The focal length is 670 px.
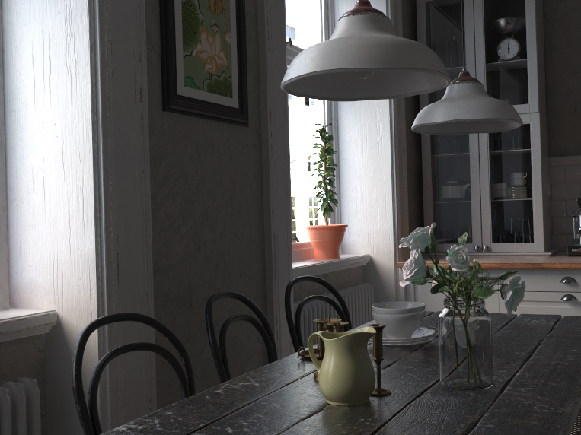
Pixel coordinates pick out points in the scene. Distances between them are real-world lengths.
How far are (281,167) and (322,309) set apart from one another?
977 millimetres

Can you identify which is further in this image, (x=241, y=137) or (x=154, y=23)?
(x=241, y=137)

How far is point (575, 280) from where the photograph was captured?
370 centimetres

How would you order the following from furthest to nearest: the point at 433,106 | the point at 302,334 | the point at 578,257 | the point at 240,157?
the point at 578,257
the point at 302,334
the point at 240,157
the point at 433,106

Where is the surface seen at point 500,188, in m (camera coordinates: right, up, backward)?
(1.38, 0.19, -4.35)

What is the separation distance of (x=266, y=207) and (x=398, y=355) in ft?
3.39

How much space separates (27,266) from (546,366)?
1.59 metres

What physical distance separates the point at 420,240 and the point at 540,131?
2911 millimetres

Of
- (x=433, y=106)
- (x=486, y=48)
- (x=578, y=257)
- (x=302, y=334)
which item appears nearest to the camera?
(x=433, y=106)

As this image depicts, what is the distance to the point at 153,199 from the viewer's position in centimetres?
228

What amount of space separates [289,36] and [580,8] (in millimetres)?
7368

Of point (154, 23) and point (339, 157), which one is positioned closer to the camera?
point (154, 23)

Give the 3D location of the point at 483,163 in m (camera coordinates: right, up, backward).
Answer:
(1.28, 0.36, -4.39)

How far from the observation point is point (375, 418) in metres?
1.45

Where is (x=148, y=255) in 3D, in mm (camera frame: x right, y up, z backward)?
(-452, -123, -2205)

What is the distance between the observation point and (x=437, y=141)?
14.9 feet

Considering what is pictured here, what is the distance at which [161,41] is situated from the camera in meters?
2.33

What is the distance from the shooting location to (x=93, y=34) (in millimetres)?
2063

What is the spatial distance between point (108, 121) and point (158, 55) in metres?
0.37

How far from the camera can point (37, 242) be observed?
2168 mm

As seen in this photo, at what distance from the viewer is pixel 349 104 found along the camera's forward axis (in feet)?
14.4

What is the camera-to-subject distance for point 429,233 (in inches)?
65.2

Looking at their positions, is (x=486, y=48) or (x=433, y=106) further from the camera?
(x=486, y=48)
